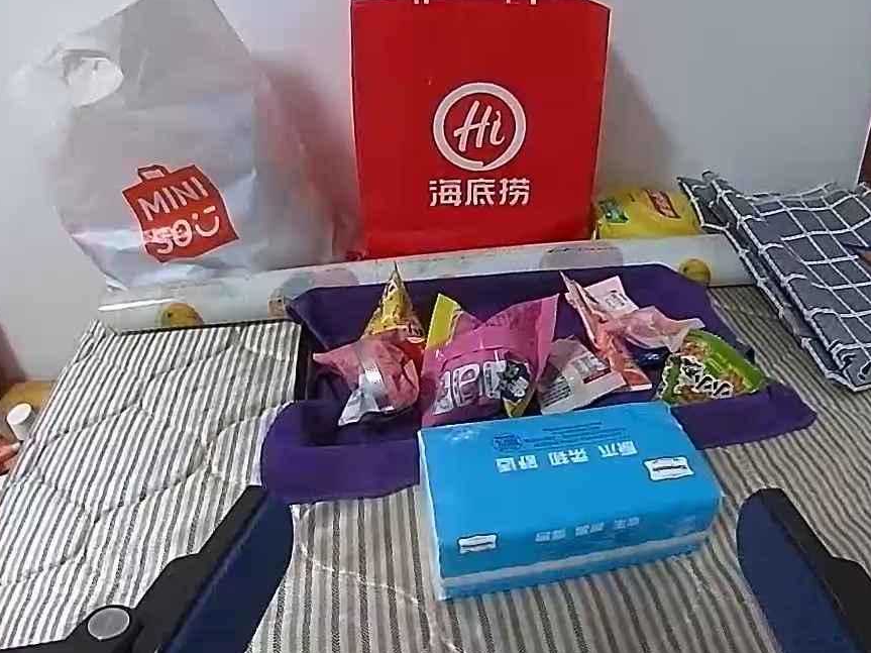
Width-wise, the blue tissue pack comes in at 9 centimetres.
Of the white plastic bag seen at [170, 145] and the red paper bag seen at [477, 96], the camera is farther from the red paper bag.
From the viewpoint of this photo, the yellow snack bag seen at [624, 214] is 65 centimetres away.
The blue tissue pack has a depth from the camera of 30 centimetres.
